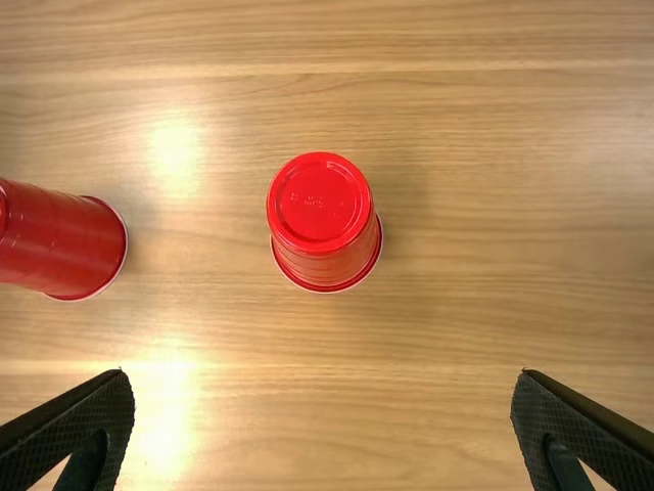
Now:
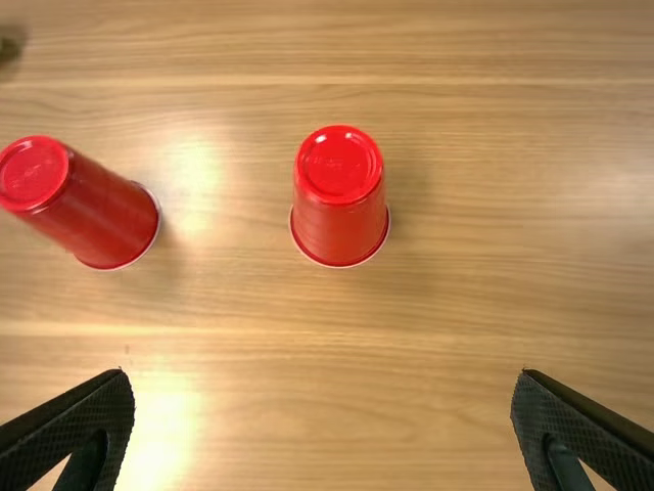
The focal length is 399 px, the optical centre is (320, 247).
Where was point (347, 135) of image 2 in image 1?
[328, 164]
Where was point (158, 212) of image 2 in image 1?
[125, 232]
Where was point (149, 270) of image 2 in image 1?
[119, 299]
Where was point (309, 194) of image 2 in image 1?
[284, 239]
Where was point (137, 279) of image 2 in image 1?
[107, 310]
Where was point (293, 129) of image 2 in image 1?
[272, 130]
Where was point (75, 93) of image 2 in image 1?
[20, 91]
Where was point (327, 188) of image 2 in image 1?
[306, 233]
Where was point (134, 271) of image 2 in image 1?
[103, 301]
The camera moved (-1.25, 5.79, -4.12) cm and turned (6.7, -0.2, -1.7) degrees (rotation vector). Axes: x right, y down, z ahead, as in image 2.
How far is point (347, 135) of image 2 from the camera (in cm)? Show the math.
Match in image 1: (328, 164)
Lens distortion: small
With the camera's turn undone = (328, 164) rotated by (-6.7, 0.2, 1.7) degrees = (331, 212)
Disparity in y = 212 - 135 = 77 px
Pixels from centre = 212 - 247 = -35 px
Depth = (focal length * move down - pixels from centre * move ahead) / disparity = (399 * 5.79 - (-35) * (-4.12)) / 77 = (2310.21 - 144.2) / 77 = 2166.01 / 77 = 28.1 cm
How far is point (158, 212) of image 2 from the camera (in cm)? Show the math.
Match in image 1: (125, 232)
Lens distortion: small
With the camera's turn undone = (125, 232) rotated by (-6.7, 0.2, 1.7) degrees = (126, 273)
Disparity in y = 273 - 212 = 61 px
Pixels from centre = 273 - 247 = 26 px
Depth = (focal length * move down - pixels from centre * move ahead) / disparity = (399 * 5.79 - 26 * (-4.12)) / 61 = (2310.21 - (-107.12)) / 61 = 2417.33 / 61 = 39.6 cm
